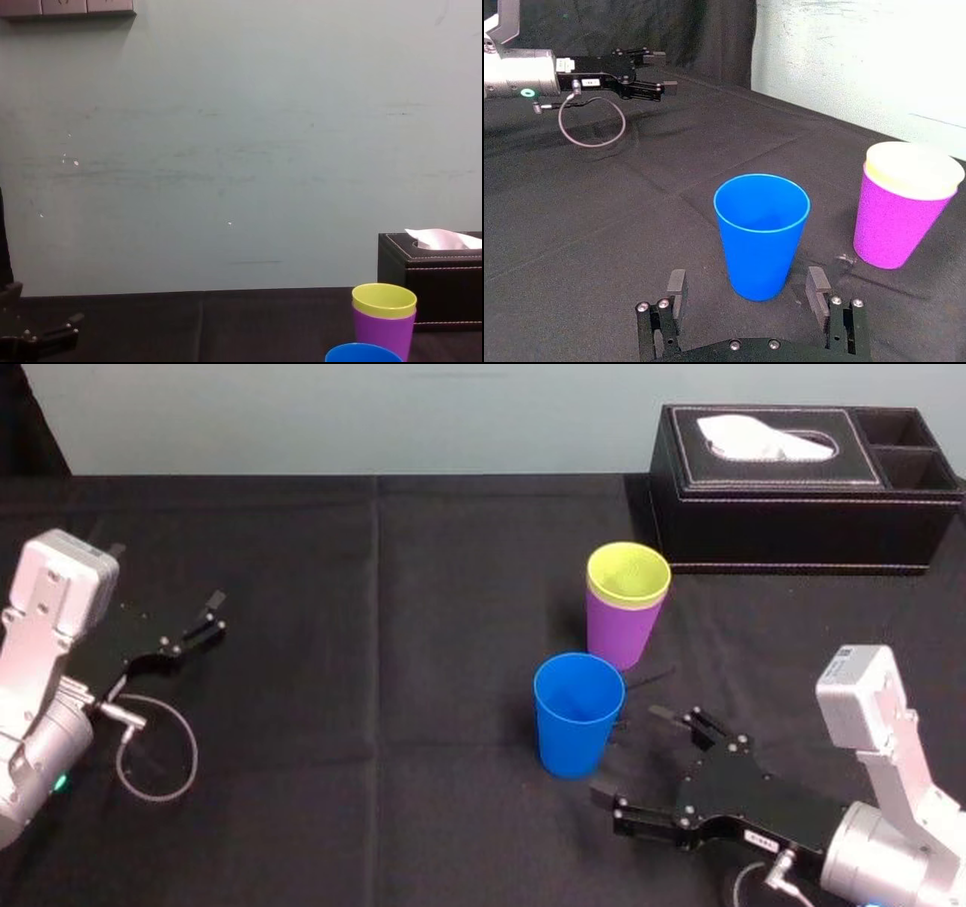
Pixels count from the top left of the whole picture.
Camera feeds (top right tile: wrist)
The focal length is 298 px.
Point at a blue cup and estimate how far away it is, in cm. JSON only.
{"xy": [761, 234], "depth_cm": 17.4}
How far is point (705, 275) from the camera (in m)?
0.249
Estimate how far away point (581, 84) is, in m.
0.382
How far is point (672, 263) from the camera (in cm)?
25.9
